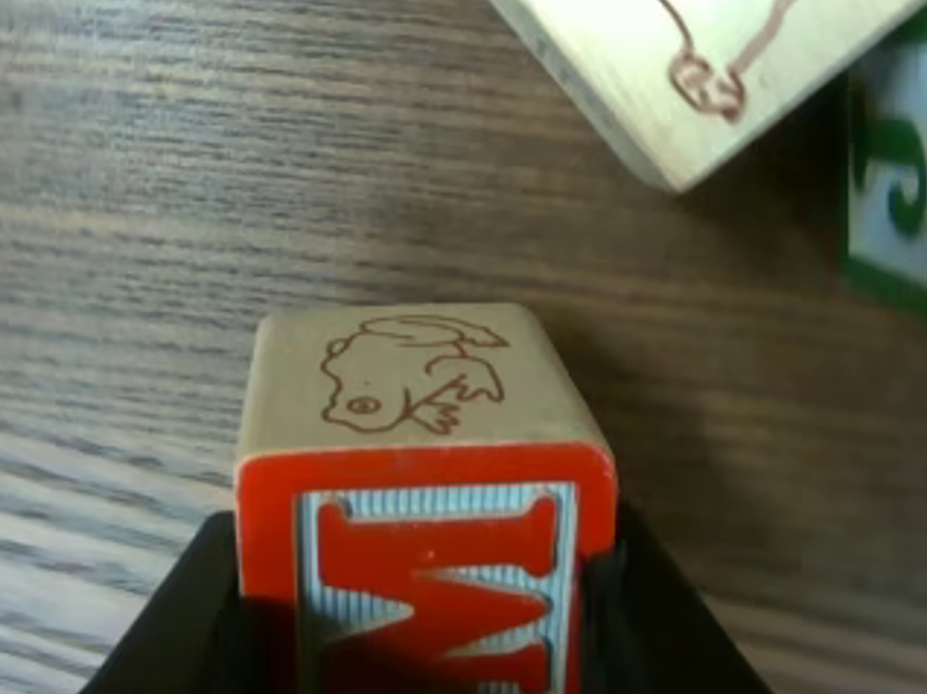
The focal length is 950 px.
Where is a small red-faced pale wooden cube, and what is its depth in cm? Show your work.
Pixel: (424, 473)
Endpoints: (240, 526), (613, 526)
Apparent size = 613 - 240 = 373 px
Actual size ≈ 3.1 cm
Depth = focal length × actual size / apparent size = 950 × 3.1 / 373 = 7.9 cm
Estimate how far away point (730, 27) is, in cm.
8.1
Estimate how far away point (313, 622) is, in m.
0.080
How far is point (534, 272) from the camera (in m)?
0.114
